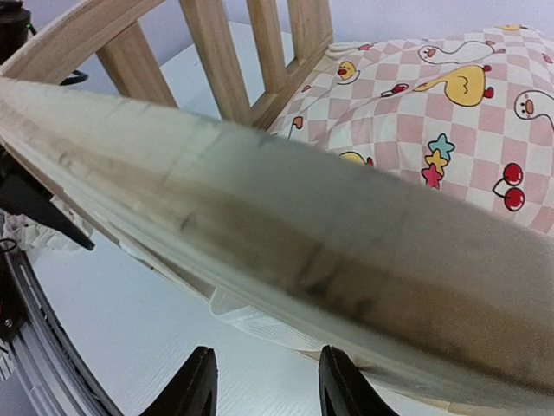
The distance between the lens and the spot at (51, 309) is 342 mm.
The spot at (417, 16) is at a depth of 411 mm.
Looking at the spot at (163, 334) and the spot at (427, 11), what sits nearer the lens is the spot at (163, 334).
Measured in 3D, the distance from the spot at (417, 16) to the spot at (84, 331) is 726 mm.
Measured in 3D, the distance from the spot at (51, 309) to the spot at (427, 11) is 778 mm.
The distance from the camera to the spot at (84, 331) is 322 mm.
